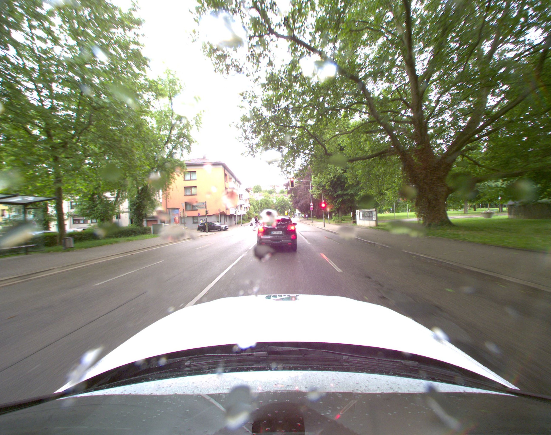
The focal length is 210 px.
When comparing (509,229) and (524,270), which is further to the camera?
(509,229)

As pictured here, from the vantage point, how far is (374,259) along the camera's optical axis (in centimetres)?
731

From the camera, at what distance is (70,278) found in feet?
19.9

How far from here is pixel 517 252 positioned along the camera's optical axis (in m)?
6.41

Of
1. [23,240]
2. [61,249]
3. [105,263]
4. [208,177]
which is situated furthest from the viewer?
[208,177]

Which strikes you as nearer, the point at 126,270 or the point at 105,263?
the point at 126,270

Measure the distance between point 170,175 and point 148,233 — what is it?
6.62 meters

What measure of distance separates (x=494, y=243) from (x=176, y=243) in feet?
57.6

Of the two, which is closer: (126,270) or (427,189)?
(126,270)

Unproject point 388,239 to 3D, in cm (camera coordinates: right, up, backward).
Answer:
(609, -126, -1153)

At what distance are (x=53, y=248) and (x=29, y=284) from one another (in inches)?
288

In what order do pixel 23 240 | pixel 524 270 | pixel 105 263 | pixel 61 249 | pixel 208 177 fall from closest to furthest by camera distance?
1. pixel 524 270
2. pixel 105 263
3. pixel 61 249
4. pixel 23 240
5. pixel 208 177

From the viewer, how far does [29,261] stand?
8.41 metres

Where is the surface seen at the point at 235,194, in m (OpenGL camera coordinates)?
(-10.97, 5.41, -51.67)

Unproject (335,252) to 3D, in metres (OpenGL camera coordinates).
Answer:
(2.40, -1.51, -8.77)

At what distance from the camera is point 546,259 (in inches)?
215

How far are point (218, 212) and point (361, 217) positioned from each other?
82.6ft

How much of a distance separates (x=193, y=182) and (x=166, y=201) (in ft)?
19.4

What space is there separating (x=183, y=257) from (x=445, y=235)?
40.7ft

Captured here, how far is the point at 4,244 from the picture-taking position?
10.9 metres

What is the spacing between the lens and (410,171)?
12.7 m

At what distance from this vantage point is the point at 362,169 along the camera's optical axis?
18.2m

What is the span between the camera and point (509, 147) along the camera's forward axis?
11315 millimetres
